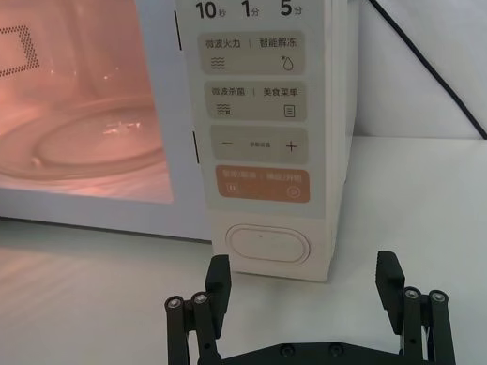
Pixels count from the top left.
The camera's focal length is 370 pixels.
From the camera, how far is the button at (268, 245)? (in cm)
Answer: 24.7 centimetres, roughly.
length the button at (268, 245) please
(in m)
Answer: Somewhere around 0.057 metres.
